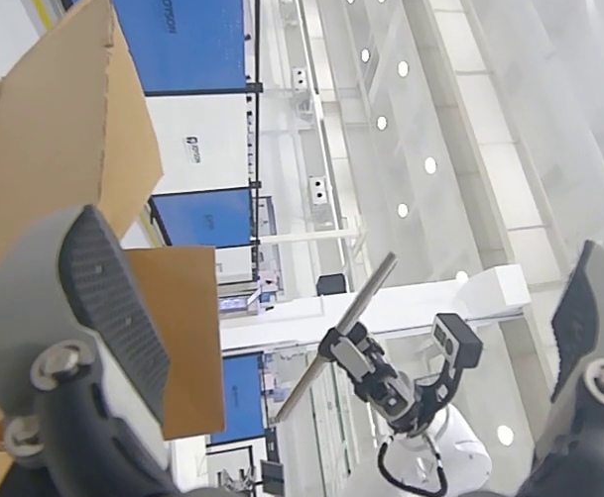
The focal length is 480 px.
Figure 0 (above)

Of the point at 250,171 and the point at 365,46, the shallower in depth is the point at 250,171.
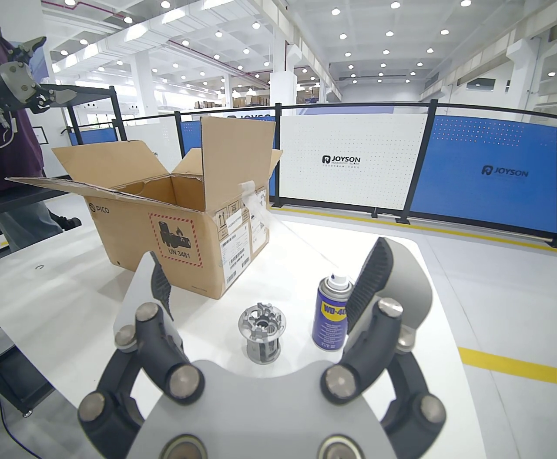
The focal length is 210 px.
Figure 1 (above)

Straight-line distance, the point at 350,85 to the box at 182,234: seven hundred fifty-two centimetres.
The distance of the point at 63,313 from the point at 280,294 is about thirty-six centimetres.
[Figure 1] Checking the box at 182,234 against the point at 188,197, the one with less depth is the box at 182,234.
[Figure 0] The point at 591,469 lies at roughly seven centimetres from the camera.
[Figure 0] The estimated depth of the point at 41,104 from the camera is twenty-nine centimetres.
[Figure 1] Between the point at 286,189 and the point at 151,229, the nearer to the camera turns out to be the point at 151,229.
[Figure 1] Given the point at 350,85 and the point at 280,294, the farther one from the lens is the point at 350,85.
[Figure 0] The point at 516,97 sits five hundred forty-three centimetres from the camera.
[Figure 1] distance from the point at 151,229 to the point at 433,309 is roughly forty-eight centimetres
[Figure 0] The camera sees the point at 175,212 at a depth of four hundred forty-eight centimetres.
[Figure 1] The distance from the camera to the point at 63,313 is thirty-four centimetres.
